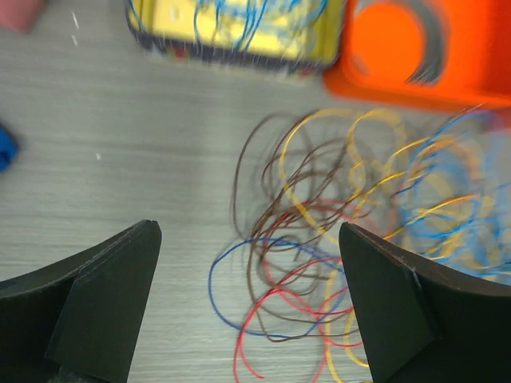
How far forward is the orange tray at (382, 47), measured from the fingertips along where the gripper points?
approx. 235 millimeters

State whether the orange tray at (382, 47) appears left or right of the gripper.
right

